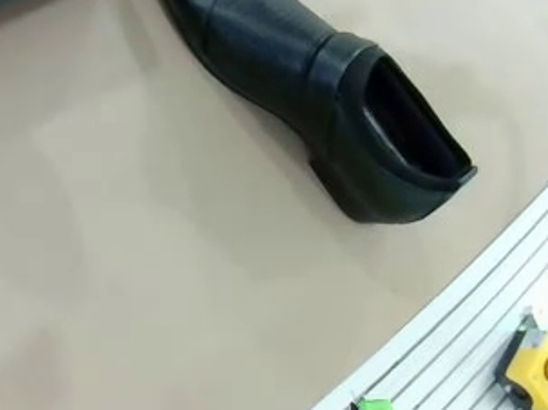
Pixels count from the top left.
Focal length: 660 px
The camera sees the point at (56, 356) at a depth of 37.2 cm.
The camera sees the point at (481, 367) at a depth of 77.1 cm.
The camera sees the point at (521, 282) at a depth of 82.7 cm.
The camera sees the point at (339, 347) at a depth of 48.6 cm.
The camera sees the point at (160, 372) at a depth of 40.7 cm.
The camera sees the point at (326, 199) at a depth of 49.7 cm.
